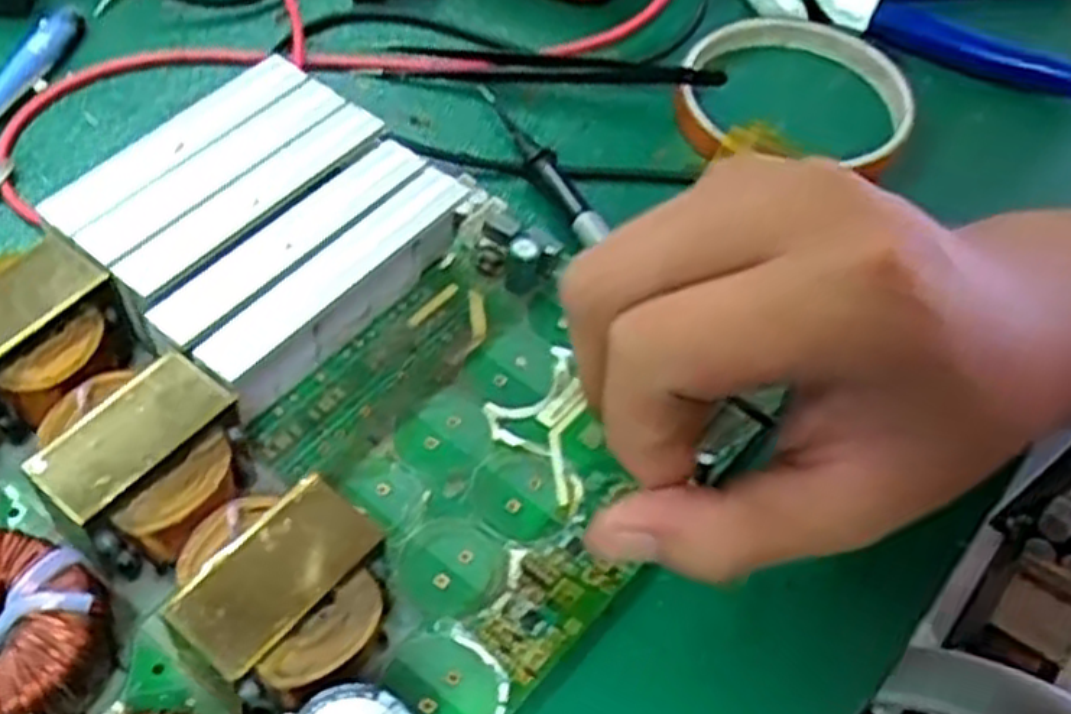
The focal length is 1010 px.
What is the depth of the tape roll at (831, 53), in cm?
36.7
